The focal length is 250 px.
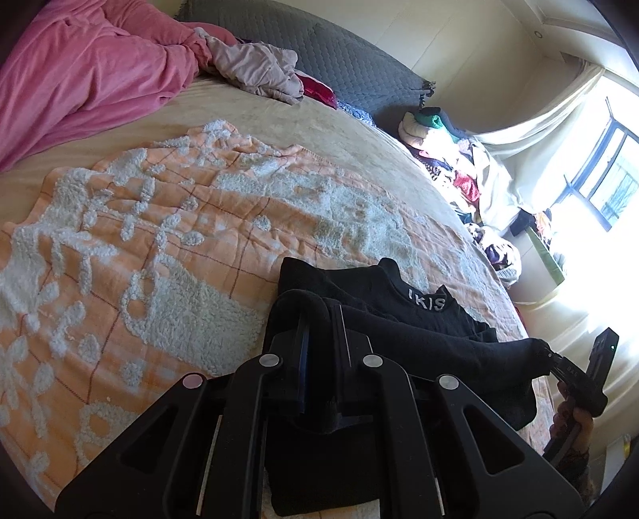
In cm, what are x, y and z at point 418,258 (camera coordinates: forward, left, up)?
(41.6, -17.9, -0.6)

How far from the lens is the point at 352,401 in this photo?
6.3 cm

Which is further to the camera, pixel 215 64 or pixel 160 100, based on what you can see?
pixel 215 64

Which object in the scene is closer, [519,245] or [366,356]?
[366,356]

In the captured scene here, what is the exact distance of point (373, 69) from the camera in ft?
4.813

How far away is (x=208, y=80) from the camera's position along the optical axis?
0.669 m

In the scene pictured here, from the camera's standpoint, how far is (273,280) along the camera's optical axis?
22.2cm

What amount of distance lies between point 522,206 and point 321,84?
5.894ft

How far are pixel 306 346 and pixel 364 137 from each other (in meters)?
1.148

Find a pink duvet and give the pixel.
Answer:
[80,76]

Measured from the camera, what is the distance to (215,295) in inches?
7.06

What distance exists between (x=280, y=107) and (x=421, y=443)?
0.917m

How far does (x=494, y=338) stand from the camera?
12.98 inches

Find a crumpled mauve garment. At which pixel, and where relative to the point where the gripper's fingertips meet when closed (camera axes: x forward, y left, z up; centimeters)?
(255, 72), offset (57.8, 23.6, 71.4)

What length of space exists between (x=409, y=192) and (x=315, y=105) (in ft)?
2.446

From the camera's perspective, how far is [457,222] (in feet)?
2.650

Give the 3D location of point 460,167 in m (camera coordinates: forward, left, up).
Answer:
(1.483, -1.022, 0.629)

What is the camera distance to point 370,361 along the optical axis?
0.076m

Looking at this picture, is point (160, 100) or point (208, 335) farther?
point (160, 100)
